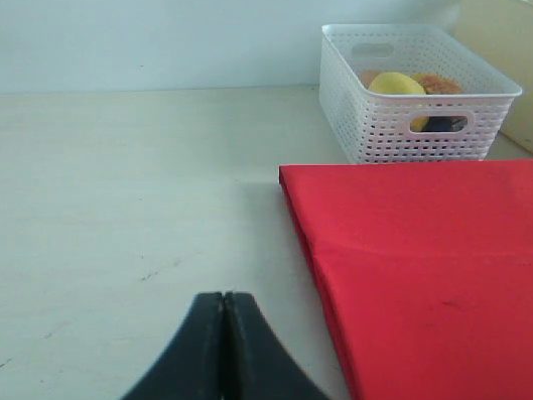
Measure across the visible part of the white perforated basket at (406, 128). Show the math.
True span ≈ 22.5 cm
Edges: (319, 94), (521, 94)
Span in the image = 521 − 319 = 202 px
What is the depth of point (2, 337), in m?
0.33
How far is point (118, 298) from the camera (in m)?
0.36
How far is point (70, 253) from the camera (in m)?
0.40
